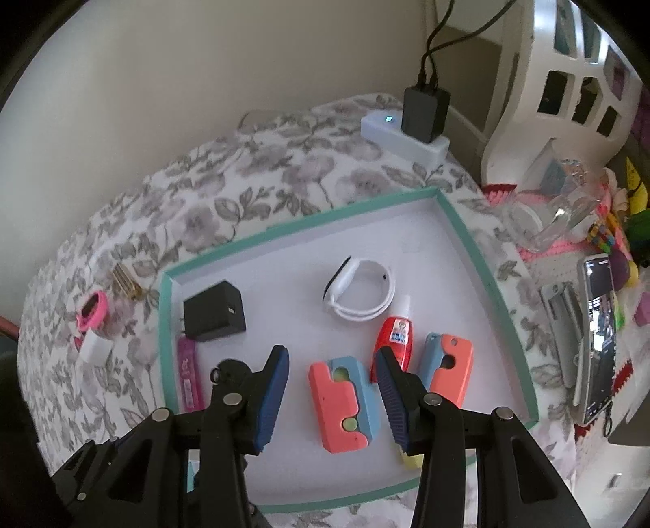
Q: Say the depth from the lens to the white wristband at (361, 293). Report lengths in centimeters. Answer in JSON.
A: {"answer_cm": 21.2}
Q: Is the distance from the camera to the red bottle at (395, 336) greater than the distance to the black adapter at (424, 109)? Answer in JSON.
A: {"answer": false}
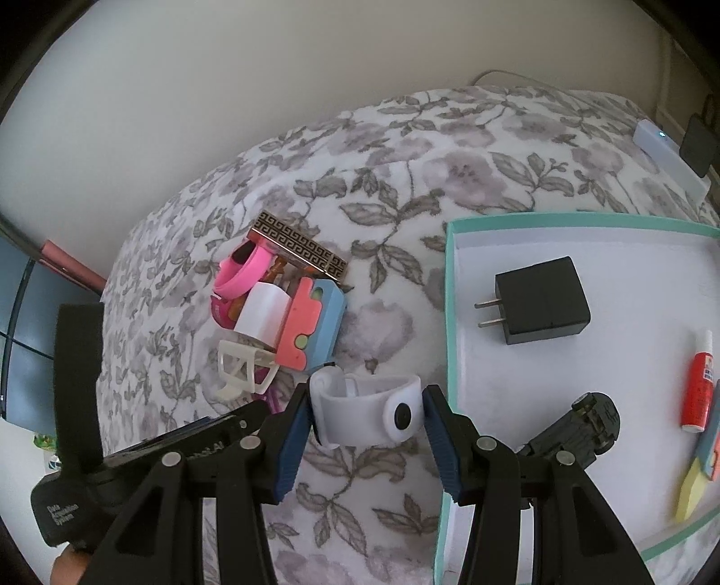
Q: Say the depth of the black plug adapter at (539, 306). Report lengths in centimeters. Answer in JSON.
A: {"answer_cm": 12.8}
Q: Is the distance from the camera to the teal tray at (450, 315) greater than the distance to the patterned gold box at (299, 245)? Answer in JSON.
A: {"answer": false}
